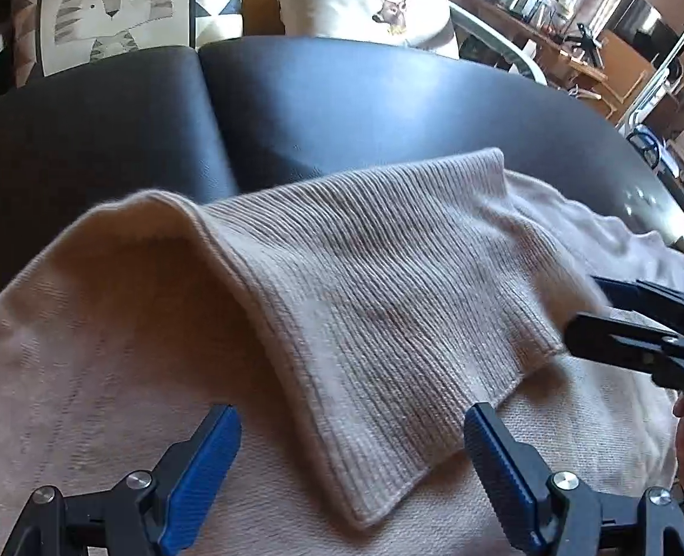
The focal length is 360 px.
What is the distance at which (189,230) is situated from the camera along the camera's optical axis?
0.14 metres

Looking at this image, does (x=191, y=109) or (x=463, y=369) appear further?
(x=191, y=109)

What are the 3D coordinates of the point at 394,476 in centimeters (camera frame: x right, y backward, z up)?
(2.0, -12.5, -7.7)

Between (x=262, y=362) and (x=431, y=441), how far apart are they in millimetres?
79

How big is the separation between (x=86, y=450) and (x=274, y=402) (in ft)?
0.28

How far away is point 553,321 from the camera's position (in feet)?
0.59

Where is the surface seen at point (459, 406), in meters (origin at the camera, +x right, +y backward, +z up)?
(0.050, -0.141, -0.055)

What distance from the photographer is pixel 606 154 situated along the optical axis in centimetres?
49.0

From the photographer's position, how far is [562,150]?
16.40 inches

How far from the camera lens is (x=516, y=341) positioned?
0.17 metres

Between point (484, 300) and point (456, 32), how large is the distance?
3.435ft

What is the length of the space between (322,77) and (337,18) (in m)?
0.48

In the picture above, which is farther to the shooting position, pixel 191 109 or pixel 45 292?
pixel 191 109

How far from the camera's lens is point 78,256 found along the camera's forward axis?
14.4 centimetres

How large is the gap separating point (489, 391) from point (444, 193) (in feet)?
0.39

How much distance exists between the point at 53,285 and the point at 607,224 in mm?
464

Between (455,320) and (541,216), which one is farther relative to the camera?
(541,216)

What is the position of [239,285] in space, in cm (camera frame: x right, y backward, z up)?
(-3.9, -13.2, -0.2)

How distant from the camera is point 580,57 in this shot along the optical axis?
3.219ft

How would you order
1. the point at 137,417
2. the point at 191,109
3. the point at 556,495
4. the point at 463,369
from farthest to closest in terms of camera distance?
the point at 191,109 > the point at 463,369 > the point at 137,417 > the point at 556,495

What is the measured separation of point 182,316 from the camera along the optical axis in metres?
0.15

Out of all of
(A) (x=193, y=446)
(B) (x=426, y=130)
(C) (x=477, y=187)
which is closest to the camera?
(A) (x=193, y=446)

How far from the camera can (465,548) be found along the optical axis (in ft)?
0.39
